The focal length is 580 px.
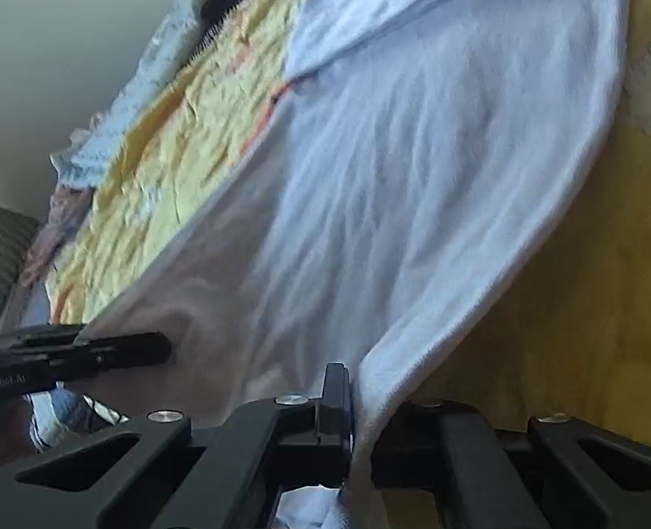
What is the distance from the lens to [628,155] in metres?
0.166

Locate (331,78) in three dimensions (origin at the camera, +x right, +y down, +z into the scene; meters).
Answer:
(0.004, -0.135, 0.408)

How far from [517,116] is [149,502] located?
0.198 metres

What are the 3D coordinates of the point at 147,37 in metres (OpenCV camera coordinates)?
(-0.751, -0.939, 2.213)

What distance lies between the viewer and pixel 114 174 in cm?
93.6

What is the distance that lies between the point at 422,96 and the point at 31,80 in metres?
2.381

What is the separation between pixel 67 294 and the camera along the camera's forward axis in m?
0.738

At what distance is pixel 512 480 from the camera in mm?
70

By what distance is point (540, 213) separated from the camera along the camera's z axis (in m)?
0.166

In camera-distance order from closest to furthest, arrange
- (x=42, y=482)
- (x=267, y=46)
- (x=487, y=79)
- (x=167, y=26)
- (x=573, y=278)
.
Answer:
(x=42, y=482)
(x=573, y=278)
(x=487, y=79)
(x=267, y=46)
(x=167, y=26)

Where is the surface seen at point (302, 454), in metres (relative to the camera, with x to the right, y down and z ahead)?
(-0.004, 0.031, 0.093)

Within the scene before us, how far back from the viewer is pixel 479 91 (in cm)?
24.5

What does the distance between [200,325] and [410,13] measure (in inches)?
9.20

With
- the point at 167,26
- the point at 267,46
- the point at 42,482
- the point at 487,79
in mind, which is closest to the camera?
the point at 42,482

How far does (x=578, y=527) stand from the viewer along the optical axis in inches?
2.55

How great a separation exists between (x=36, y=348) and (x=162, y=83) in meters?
1.040

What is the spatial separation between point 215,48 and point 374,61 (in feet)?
2.264

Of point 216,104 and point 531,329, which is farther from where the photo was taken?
point 216,104

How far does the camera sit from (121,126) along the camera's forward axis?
4.080ft

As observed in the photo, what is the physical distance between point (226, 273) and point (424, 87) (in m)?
0.149

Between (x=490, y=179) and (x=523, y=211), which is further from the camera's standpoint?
(x=490, y=179)

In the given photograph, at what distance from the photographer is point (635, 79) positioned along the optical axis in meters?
0.178

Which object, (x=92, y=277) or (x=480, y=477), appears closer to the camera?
(x=480, y=477)
